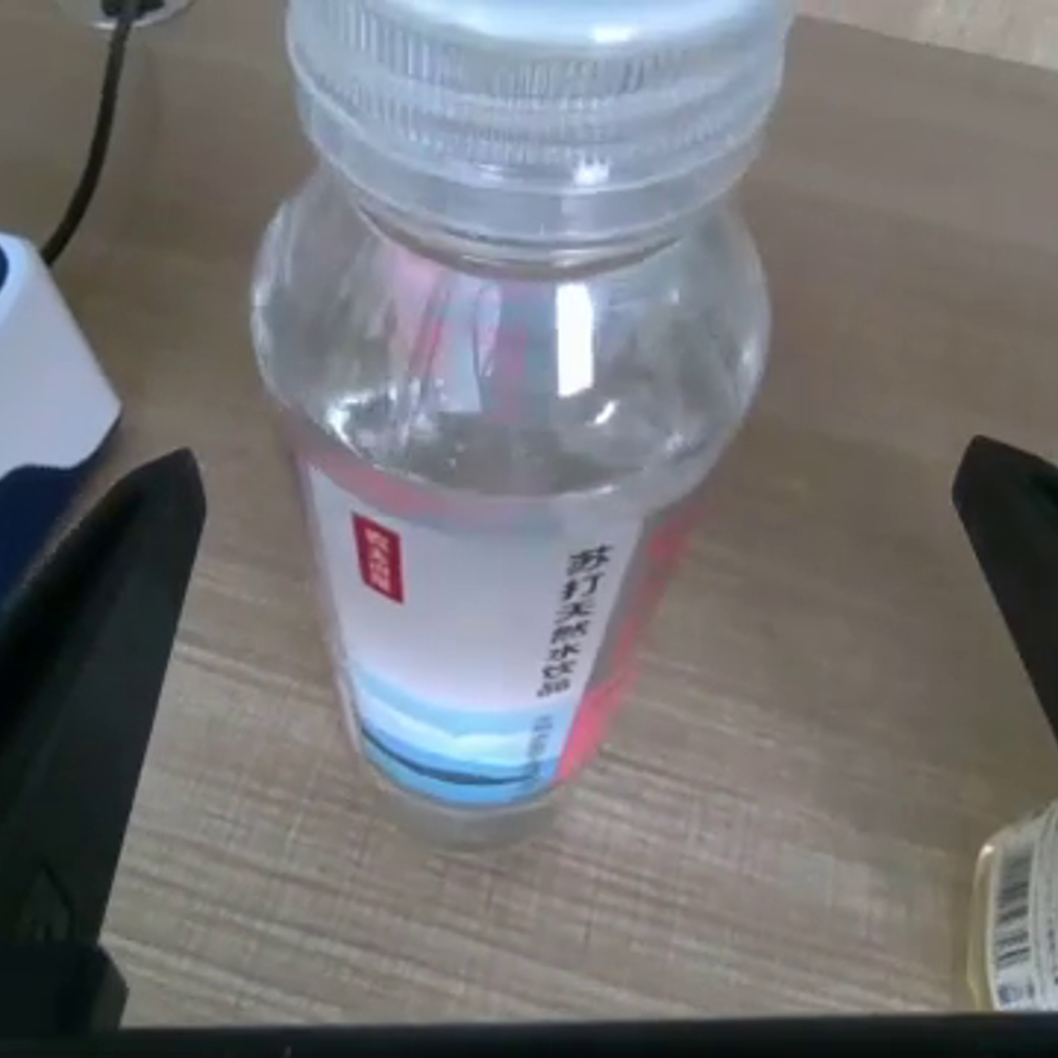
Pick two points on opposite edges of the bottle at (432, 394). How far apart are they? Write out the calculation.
Physical size: about 4.8 cm
Edge pixels: (264, 382), (744, 417)
Apparent size = sqrt((744 - 264)^2 + (417 - 382)^2) = 481 px
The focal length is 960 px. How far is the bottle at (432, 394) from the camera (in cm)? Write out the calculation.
Distance from the camera = focal length * physical size / apparent size = 960 * 4.8 / 481 = 9.6 cm
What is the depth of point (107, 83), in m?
0.326
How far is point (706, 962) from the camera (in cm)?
20.9
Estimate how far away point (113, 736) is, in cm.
8.8
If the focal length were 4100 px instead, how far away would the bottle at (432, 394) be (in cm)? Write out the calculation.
Distance from the camera = focal length * physical size / apparent size = 4100 * 4.8 / 481 = 40.9 cm
